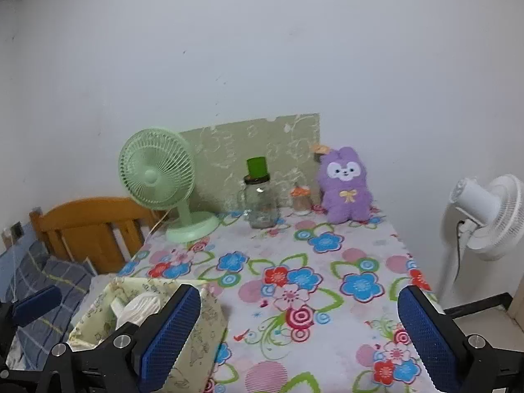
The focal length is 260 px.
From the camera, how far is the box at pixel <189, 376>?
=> About 0.233 m.
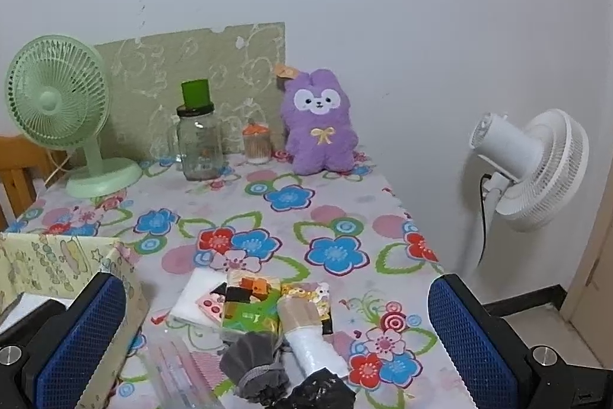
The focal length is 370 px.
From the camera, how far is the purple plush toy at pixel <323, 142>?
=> About 0.665 m.
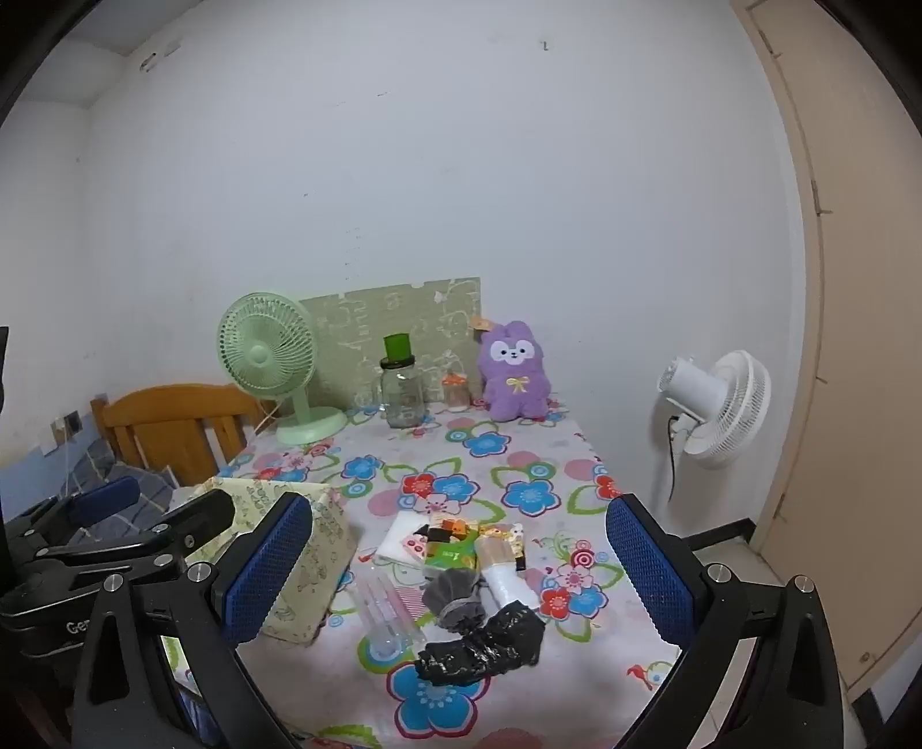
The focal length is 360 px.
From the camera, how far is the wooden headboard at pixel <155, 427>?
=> About 0.857 m.
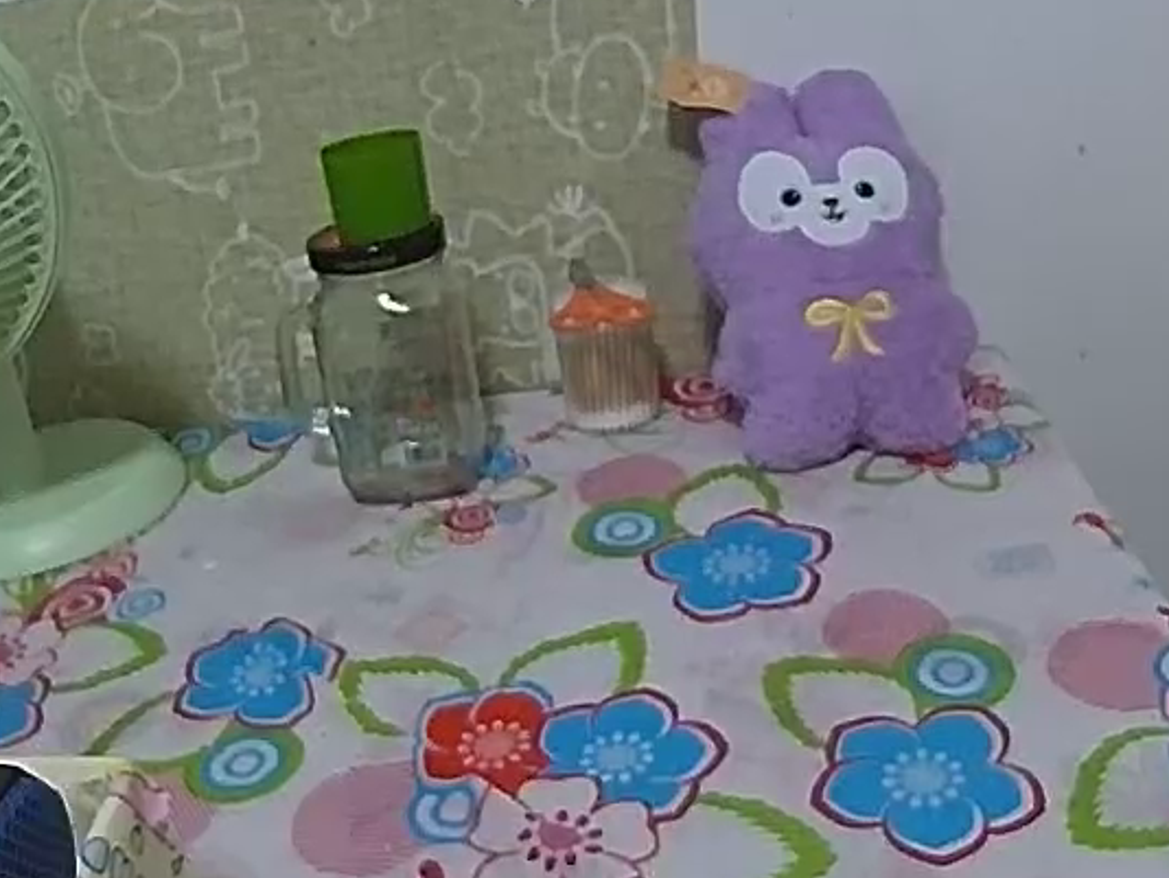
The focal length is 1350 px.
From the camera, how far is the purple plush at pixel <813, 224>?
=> About 0.685 m.
